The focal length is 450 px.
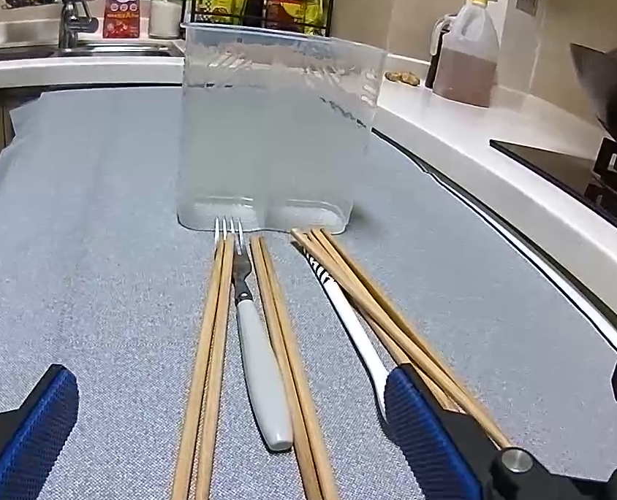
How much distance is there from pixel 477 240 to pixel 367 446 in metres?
0.27

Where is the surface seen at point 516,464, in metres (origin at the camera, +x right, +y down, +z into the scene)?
(0.041, 0.040, 0.072)

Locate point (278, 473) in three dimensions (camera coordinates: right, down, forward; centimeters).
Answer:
(-1.0, 9.6, 17.5)

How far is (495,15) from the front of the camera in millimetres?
904

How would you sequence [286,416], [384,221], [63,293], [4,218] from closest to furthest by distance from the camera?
[286,416] < [63,293] < [4,218] < [384,221]

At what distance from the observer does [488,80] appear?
907mm

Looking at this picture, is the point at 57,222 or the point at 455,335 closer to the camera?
the point at 455,335

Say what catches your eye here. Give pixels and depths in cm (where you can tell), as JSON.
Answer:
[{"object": "white-handled fork", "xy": [260, 365], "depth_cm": 21.7}, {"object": "clear two-part plastic holder", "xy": [277, 131]}, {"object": "grey mat", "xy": [87, 285], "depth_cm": 25.3}]

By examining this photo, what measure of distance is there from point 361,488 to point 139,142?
43.9cm

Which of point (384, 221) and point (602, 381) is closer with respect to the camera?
point (602, 381)

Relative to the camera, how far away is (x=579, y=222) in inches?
14.56

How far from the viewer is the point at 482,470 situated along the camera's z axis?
0.07 m

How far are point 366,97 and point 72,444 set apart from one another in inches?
11.73

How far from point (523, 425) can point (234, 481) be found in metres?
0.16

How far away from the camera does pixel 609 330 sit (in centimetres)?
31.5

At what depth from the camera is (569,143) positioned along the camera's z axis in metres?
0.82

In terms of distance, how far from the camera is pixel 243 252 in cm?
32.1

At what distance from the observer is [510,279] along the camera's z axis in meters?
0.36
